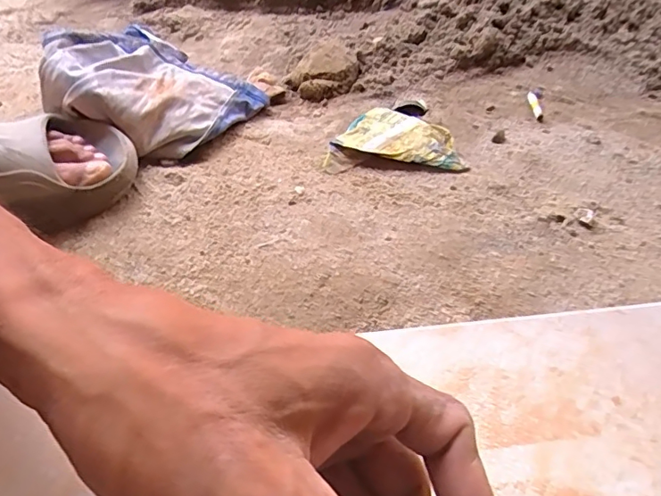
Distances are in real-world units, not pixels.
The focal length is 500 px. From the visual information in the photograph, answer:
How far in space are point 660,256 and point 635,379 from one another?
237 millimetres

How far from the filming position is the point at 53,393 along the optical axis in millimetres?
125

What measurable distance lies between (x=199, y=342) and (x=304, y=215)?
0.31 m

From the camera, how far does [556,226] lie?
0.45 meters

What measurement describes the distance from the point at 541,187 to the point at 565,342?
10.42 inches

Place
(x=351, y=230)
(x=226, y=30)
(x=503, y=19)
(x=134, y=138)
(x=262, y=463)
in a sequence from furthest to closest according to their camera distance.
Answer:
(x=226, y=30)
(x=503, y=19)
(x=134, y=138)
(x=351, y=230)
(x=262, y=463)

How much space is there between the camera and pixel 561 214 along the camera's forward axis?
0.46 m

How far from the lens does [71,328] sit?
5.20 inches

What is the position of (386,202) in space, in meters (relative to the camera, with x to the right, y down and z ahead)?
(0.052, -0.042, 0.463)

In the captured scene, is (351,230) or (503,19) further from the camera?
(503,19)

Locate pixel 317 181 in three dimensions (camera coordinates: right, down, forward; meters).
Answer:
(-0.013, -0.064, 0.479)

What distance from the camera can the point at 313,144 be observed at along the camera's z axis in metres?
0.53

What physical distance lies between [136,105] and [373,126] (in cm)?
24.4

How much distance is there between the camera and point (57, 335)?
0.428ft

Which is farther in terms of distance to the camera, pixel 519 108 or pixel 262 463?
pixel 519 108

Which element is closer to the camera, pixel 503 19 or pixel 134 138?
pixel 134 138

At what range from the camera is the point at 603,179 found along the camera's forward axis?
0.50 meters

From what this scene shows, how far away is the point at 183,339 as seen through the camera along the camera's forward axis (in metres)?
0.14

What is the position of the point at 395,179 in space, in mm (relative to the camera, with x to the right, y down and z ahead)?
(63, -66, 487)

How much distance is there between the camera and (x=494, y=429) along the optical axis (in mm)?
228

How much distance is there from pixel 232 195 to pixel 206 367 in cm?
34.5

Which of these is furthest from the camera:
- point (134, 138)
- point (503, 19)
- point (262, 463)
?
point (503, 19)

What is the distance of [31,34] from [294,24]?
454mm
